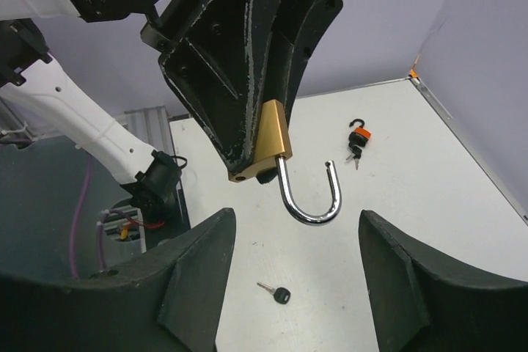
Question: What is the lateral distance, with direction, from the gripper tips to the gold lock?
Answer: 0.4 inches left

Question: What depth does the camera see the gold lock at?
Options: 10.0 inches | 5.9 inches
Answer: 5.9 inches

